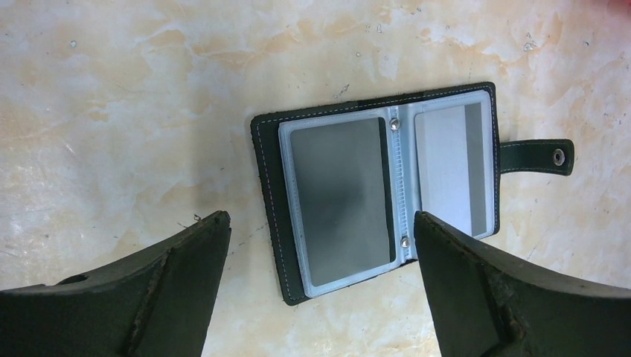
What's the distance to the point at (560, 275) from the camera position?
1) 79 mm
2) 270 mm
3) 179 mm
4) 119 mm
1
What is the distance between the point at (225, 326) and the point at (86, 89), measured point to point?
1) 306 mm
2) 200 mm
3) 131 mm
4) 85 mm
3
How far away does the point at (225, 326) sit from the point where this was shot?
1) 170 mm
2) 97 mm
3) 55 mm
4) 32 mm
1
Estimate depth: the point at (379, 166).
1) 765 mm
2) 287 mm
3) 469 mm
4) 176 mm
4
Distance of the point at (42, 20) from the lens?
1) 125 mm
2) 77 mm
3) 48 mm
1
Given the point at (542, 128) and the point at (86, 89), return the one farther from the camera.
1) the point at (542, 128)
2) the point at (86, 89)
1
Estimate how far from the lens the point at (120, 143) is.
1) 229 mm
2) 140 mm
2
